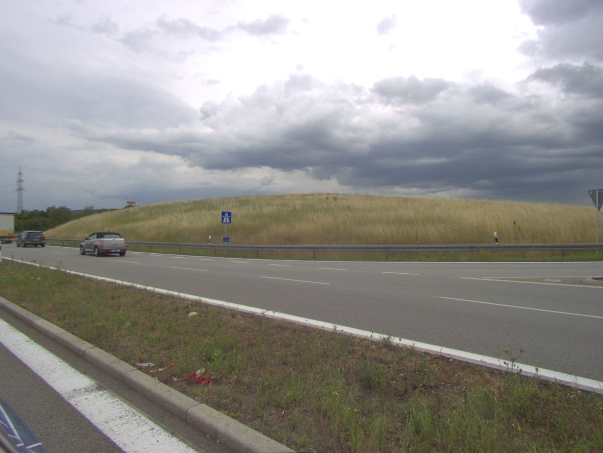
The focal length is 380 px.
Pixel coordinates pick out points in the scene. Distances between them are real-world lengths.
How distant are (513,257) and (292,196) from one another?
1819 inches

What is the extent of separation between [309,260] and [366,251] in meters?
3.05

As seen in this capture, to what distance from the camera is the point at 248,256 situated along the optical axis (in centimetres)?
2337

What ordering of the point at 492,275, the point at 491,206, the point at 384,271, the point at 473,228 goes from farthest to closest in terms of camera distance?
the point at 491,206 > the point at 473,228 > the point at 384,271 > the point at 492,275

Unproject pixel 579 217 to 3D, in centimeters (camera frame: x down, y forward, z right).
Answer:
(-59, 2548, 1885)

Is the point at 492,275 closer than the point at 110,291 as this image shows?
No

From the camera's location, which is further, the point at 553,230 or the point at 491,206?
the point at 491,206

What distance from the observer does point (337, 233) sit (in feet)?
91.8

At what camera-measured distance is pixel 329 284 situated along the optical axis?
33.6 ft

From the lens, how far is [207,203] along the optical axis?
60.2m

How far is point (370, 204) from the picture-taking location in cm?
4208

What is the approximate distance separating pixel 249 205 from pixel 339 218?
75.5 ft

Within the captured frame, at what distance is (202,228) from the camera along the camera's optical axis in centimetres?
3792

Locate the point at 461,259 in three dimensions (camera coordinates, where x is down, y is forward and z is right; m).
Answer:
(1.56, 18.03, 7.66)

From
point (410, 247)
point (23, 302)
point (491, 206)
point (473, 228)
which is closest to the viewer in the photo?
point (23, 302)

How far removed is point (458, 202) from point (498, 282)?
3604 cm

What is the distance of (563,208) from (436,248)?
77.8 ft

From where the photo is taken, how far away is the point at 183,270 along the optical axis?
1523cm

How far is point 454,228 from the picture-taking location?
83.8 ft

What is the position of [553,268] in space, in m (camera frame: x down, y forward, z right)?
(1.52, 14.04, 9.41)

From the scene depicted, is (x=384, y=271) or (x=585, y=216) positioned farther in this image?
(x=585, y=216)

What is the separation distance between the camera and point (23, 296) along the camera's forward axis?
7.83m

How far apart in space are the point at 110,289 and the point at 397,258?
15933 mm
